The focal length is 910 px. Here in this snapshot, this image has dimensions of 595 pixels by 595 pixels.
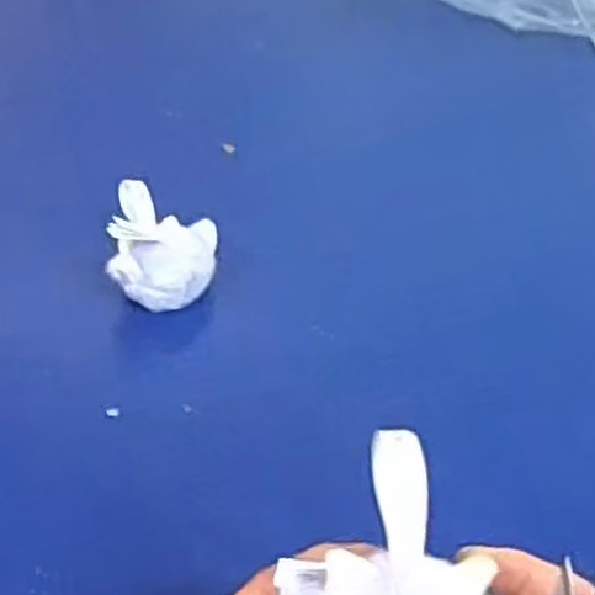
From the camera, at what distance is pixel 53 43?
0.842 metres

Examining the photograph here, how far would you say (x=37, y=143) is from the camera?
0.703 metres

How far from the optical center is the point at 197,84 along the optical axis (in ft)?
2.715

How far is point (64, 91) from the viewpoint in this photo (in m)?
0.778

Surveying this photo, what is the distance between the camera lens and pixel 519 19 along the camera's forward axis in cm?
87.7

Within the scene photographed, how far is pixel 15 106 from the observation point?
74.0cm

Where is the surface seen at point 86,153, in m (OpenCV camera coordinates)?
(-0.166, -0.112, 0.703)

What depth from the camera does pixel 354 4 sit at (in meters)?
0.939

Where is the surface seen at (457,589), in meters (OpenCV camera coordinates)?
(0.051, 0.094, 0.293)

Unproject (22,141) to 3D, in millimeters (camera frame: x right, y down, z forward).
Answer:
(-218, -123, 703)

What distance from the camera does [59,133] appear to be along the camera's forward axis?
0.724 metres

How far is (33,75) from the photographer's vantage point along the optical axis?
30.94 inches
